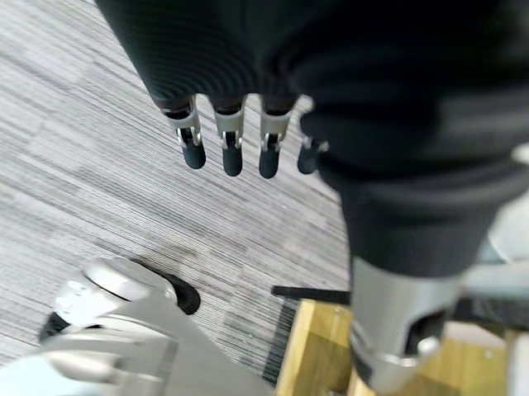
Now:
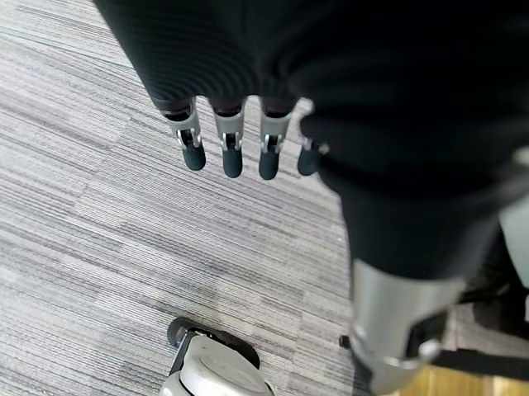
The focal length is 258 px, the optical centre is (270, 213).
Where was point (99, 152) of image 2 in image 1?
[57, 92]
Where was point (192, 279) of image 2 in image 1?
[146, 227]
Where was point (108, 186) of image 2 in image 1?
[66, 128]
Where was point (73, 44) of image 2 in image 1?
out of view
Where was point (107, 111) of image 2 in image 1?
[67, 49]
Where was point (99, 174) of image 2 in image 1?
[57, 115]
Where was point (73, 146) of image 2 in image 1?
[29, 82]
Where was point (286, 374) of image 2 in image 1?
[223, 313]
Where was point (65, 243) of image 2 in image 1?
[19, 180]
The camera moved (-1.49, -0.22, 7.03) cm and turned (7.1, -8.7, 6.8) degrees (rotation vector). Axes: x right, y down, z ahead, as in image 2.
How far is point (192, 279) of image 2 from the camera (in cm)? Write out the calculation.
In image 1: (146, 227)
Lens distortion: small
Corrected for the turn = (146, 227) rotated by (-7.1, 8.7, -6.8) degrees = (194, 270)
Shift in y = 270 - 279 = -9 px, too small to triangulate
Depth ~ 49.9 cm
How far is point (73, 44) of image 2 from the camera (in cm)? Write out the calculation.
In image 1: out of view, so can't triangulate
Depth ~ 56.4 cm
